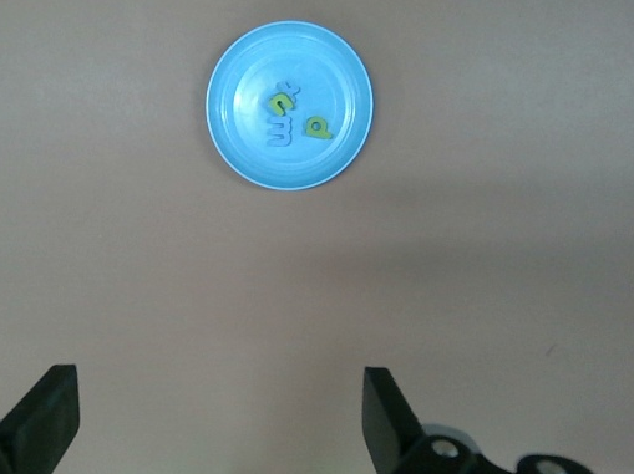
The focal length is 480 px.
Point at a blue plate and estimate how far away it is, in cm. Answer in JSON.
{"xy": [289, 88], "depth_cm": 59.1}
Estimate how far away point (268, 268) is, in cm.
63.5
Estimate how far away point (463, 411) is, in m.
0.659
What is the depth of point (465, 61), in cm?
58.2
